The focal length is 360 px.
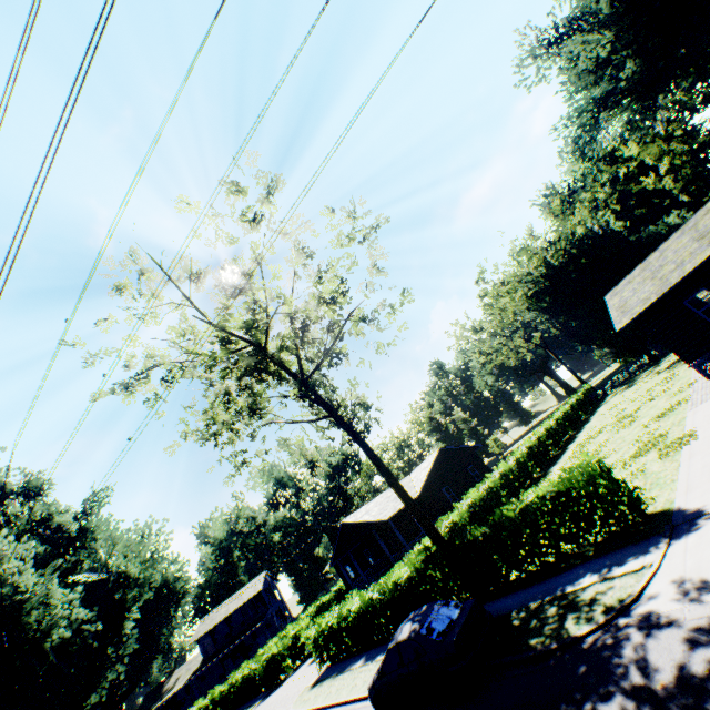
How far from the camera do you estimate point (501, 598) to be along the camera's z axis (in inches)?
470

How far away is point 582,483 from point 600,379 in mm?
83545

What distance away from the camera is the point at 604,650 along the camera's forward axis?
6711 millimetres

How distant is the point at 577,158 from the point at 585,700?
64.1 metres

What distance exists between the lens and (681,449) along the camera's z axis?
1257 centimetres

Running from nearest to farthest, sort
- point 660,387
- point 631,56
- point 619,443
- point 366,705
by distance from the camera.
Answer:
point 366,705 → point 619,443 → point 660,387 → point 631,56

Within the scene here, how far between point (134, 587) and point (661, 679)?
3338 centimetres

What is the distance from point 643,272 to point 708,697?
2297 cm

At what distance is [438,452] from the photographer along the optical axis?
35.6m

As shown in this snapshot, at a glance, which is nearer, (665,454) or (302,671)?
(665,454)

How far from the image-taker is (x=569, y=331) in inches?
2004

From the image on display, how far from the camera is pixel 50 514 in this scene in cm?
2898

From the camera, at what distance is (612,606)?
751 cm

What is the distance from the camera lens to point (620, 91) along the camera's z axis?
34125 millimetres

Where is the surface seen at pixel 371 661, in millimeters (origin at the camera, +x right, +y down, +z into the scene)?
(725, 13818, 15992)

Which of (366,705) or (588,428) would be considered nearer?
(366,705)

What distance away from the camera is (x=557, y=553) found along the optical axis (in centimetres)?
1096

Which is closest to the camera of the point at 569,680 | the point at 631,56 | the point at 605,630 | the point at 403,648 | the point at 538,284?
the point at 569,680

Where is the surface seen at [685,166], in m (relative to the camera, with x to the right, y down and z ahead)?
(36.90, -21.02, 39.69)

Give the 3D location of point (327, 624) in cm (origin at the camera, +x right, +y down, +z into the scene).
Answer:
(-159, 1574, 2077)

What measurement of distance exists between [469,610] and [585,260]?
1752 inches

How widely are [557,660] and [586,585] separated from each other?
2.31 metres

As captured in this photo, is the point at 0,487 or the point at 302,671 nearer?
the point at 302,671
